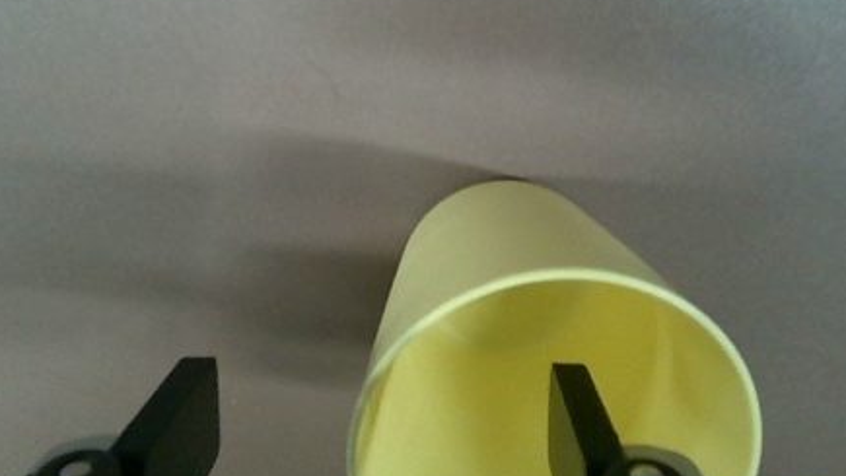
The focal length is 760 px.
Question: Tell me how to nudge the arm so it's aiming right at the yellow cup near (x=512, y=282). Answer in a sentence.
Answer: The planar move that aligns the end effector with the yellow cup near (x=512, y=282) is 0.9 in right and 1.7 in up.

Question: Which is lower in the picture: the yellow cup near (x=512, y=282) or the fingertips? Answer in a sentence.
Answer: In the picture, the fingertips appear lower than the yellow cup near (x=512, y=282).

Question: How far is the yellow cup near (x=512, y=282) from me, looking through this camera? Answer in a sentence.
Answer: The picture puts the yellow cup near (x=512, y=282) at a depth of 4.7 in.

